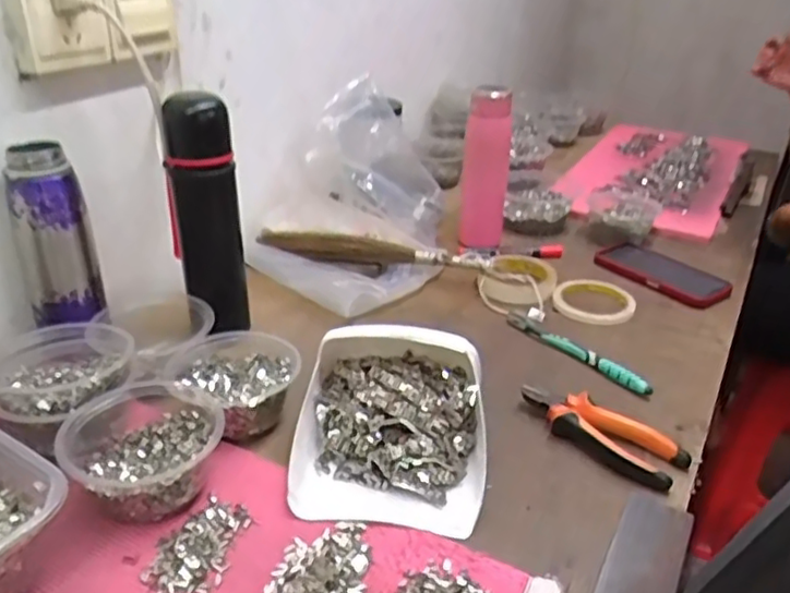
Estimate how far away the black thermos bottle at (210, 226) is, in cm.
68.3
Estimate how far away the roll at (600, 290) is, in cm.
84.5
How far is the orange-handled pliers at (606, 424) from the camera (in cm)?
60.5
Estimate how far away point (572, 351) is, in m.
0.73
